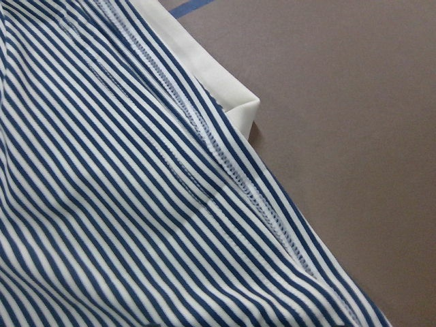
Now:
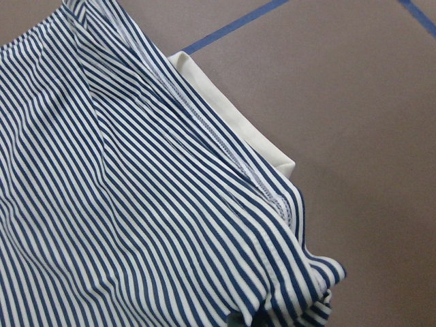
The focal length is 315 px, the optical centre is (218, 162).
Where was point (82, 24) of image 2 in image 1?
out of view
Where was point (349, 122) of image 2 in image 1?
[379, 119]
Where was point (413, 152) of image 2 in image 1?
out of view
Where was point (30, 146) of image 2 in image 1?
out of view
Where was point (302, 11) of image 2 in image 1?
out of view
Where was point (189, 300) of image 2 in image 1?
out of view
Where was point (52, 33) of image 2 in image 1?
out of view
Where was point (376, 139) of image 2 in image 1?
[418, 144]
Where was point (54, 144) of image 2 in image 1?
out of view
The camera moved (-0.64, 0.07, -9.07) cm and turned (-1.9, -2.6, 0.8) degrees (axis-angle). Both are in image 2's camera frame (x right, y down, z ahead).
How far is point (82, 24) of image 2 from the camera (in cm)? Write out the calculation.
Match in image 1: out of view, so can't triangulate
Depth by eye ≈ 32.1 cm
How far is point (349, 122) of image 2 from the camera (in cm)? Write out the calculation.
Match in image 1: (379, 119)
Lens distortion: small
Without the rotation = (379, 119) rotated by (1.9, 2.6, -0.8) degrees = (398, 105)
Disparity in x = 398 - 349 = 49 px
Pixels from centre = 398 - 218 = 180 px
Depth = (focal length · move right - pixels from centre · move ahead) / disparity = (315 · (-0.64) - 180 · (-9.07)) / 49 = (-201.6 - (-1632.6)) / 49 = 1431 / 49 = 29.2 cm
